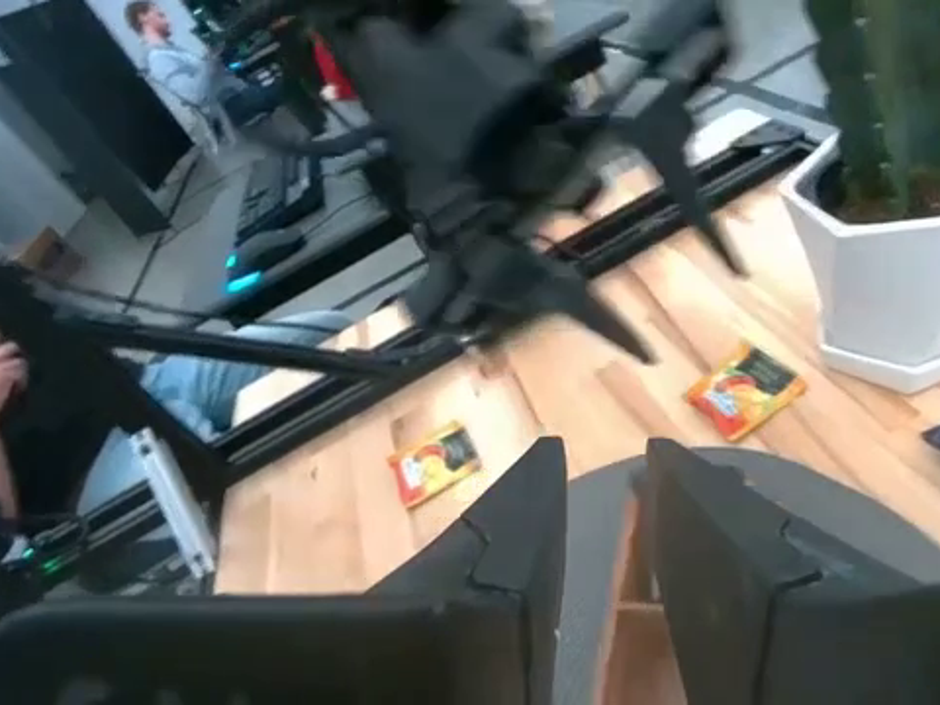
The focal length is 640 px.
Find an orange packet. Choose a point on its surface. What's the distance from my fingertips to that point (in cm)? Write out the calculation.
Where the fingertips would meet: at (610, 464), depth: about 10.9 cm
Orange packet: at (752, 384), depth: about 49.4 cm
Forward = object depth - fingertip depth = 49.4 - 10.9 = 38.5 cm
Right of the fingertips: about 14.8 cm
Down from the fingertips: about 0.4 cm
Total distance = sqrt(forward^2 + right^2 + down^2) = sqrt(38.5^2 + 14.8^2 + 0.4^2) = 41.2 cm
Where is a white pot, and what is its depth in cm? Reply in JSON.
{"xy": [913, 275], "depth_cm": 37.4}
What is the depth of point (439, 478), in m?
0.559
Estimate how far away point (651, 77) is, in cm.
25.4
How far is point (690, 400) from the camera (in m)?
0.508
